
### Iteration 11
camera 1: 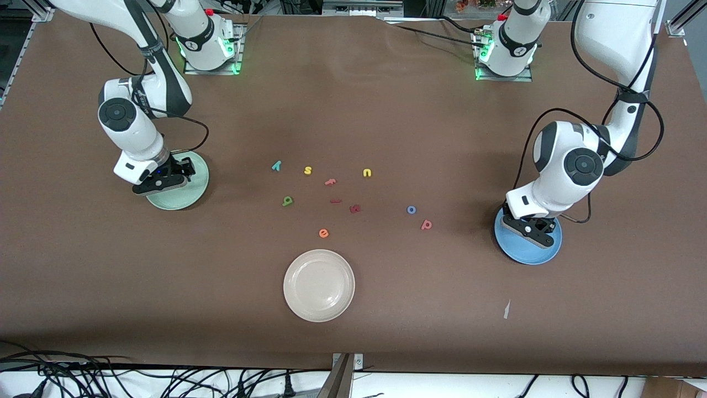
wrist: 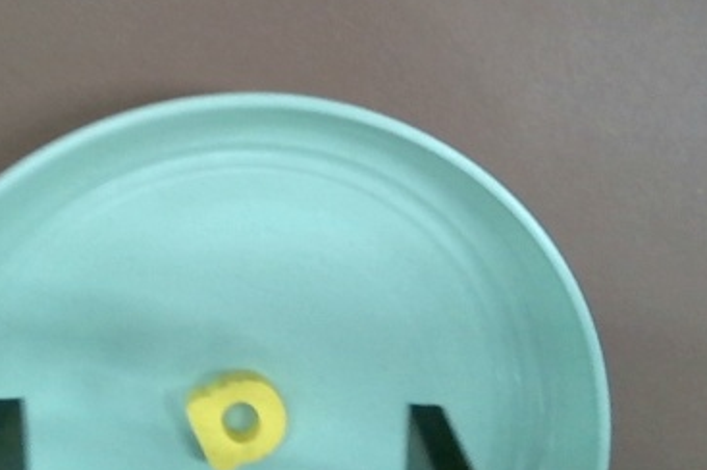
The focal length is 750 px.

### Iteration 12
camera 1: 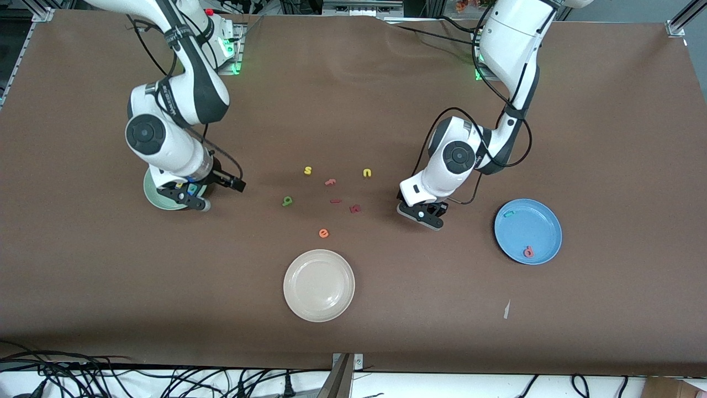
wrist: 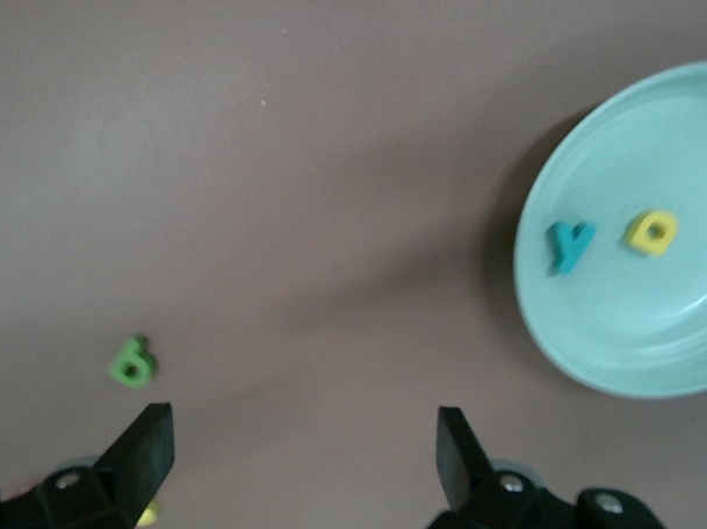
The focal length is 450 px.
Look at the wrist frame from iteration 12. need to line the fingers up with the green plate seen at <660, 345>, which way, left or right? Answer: right
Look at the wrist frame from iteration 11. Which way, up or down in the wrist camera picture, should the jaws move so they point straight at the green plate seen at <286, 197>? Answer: up
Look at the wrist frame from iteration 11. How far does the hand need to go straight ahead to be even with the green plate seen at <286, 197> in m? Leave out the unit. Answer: 0.04
